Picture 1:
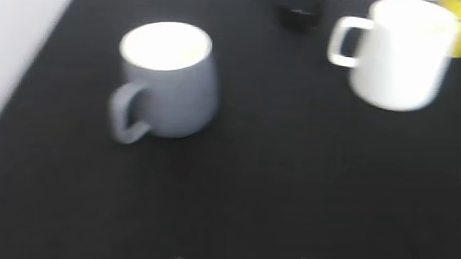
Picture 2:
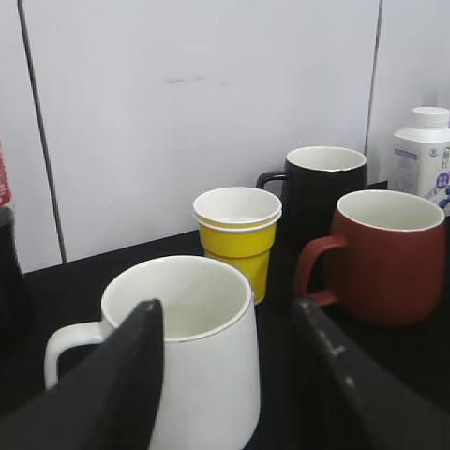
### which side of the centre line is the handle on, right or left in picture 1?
Right

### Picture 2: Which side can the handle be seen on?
Right

